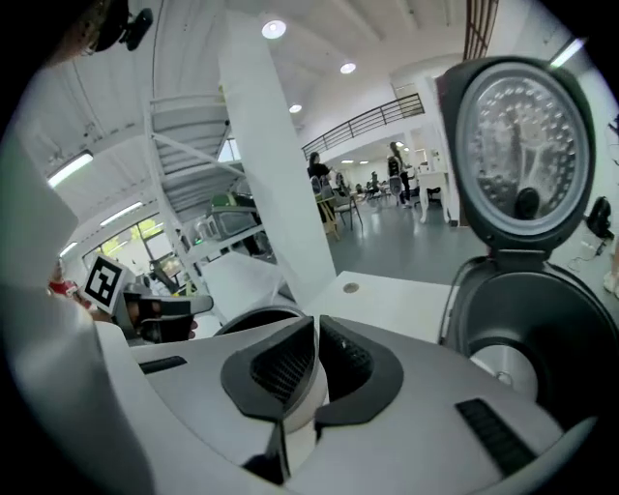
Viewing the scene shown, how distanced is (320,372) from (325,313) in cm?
18.5

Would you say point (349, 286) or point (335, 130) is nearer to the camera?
point (349, 286)

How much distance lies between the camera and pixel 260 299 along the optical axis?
34.55 inches

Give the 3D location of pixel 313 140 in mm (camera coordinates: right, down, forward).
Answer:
(-125, -4795, 5785)

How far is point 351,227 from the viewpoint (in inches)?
112.29

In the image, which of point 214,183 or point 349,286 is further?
point 214,183

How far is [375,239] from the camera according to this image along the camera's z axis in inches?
87.30

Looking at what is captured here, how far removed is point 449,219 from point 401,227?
773mm

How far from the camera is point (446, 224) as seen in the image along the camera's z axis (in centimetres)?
178.4

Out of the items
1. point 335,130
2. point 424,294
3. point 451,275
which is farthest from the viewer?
point 335,130

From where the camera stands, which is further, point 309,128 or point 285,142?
point 309,128

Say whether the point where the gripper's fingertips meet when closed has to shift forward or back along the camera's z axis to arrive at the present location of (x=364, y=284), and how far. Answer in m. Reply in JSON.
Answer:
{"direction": "forward", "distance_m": 0.400}

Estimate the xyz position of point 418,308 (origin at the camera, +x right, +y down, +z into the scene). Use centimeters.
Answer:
(28.0, 17.4, 33.5)

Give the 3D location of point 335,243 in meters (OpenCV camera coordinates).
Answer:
(0.328, -0.050, 2.547)

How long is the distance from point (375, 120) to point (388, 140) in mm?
965

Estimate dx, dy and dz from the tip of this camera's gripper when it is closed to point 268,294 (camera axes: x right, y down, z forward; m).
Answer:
(-0.311, 0.267, 0.804)

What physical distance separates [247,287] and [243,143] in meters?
0.980

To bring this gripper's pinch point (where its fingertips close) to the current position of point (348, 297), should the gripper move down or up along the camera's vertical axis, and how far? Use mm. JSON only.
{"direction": "down", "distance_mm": 121}

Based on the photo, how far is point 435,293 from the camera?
353 mm

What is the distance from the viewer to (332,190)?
233.5 cm

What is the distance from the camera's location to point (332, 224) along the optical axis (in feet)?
8.845

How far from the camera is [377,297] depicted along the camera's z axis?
0.431 m

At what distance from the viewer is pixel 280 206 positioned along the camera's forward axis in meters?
0.649

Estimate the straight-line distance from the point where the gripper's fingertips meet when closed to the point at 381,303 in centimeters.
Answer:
38.1

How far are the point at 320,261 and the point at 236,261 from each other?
1.404 m

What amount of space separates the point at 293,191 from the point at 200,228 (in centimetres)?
112.8

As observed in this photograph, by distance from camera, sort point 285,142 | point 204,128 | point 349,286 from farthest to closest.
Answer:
point 204,128, point 285,142, point 349,286
